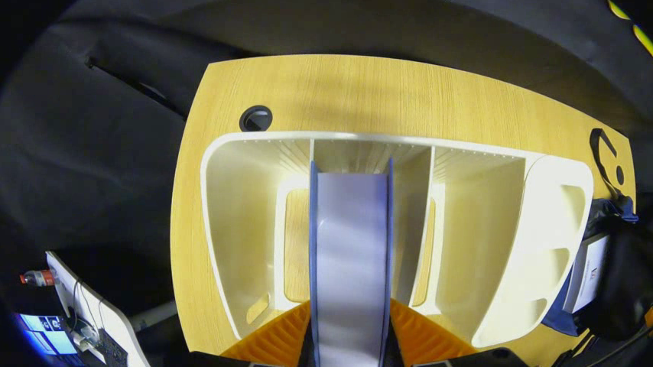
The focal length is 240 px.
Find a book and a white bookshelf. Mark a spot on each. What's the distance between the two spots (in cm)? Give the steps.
Book: pixel (350, 268), depth ≈ 11.8 cm
White bookshelf: pixel (521, 245), depth ≈ 17.9 cm
Offset across the image ≈ 15.3 cm
Depth offset = 17.9 - 11.8 = 6.1 cm
Distance = √(offset across the image² + depth offset²) = √(15.3² + 6.1²) = 16.5 cm
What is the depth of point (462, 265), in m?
0.270
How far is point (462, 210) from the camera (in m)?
0.285
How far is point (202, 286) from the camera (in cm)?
35.6
